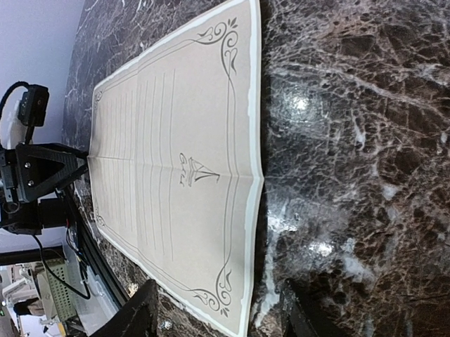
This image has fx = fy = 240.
**Would you need to slide right to line up with the marble at pixel (354, 221)? (yes/no)**
Yes.

**I'm the arm. In my wrist camera, how far is the marble at pixel (354, 221) above or below where I'm pointing? Measure in mm.**
Up by 38 mm.

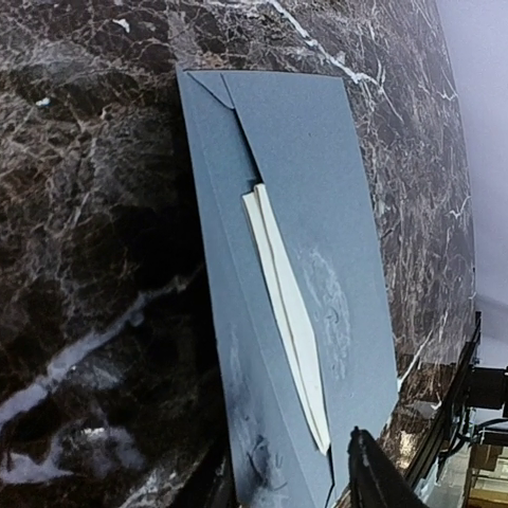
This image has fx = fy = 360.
**I'm the arm. In my wrist camera, how far is the slate-grey envelope at pixel (277, 129) above or below where I'm pointing? Measure in mm.**
Up by 76 mm.

